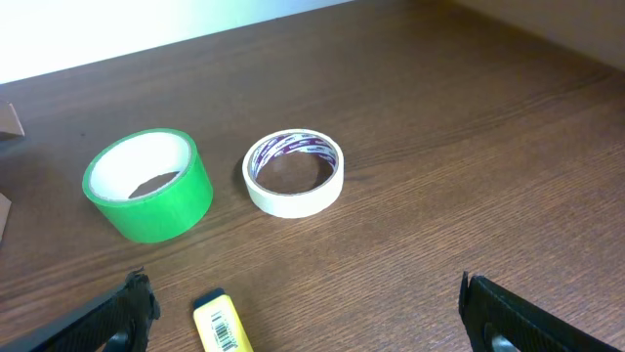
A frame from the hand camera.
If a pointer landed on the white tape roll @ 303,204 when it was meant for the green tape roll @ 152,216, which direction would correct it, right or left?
left

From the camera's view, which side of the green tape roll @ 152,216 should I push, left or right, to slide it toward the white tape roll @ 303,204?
left

